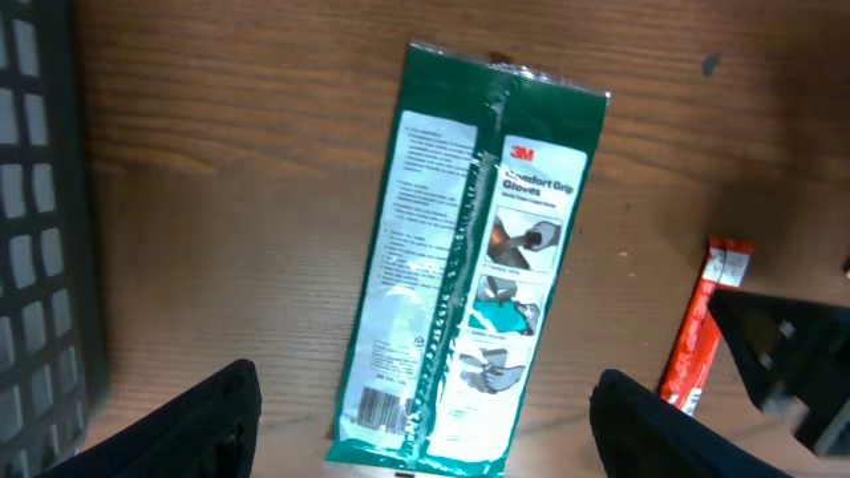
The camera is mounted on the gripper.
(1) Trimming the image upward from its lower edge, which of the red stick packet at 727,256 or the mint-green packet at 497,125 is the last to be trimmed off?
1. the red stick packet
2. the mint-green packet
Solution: 2.
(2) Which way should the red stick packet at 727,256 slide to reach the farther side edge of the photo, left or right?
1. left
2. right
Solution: 1.
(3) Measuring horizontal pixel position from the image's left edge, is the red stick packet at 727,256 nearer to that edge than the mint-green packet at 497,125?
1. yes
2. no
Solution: 2.
